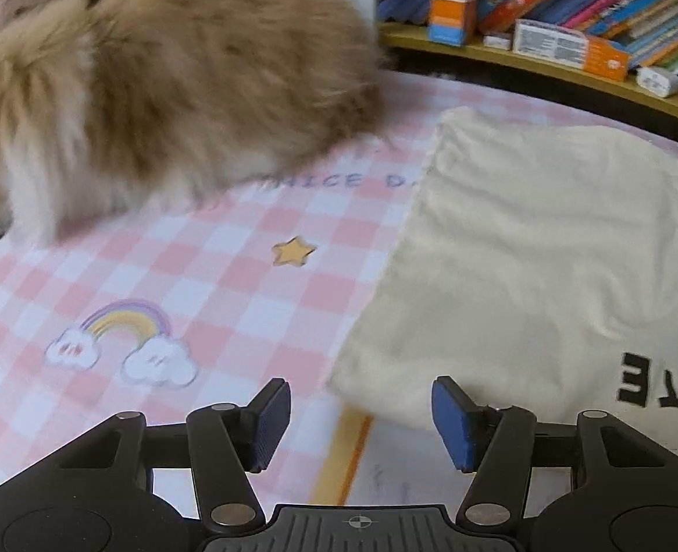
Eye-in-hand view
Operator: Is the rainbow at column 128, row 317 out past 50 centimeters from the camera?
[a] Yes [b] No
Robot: b
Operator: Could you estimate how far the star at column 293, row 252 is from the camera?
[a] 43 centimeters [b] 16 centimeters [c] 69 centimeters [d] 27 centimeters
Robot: d
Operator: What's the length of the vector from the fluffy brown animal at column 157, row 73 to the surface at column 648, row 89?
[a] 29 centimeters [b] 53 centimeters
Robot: b
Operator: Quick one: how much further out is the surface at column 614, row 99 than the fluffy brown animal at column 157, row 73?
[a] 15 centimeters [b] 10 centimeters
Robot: a
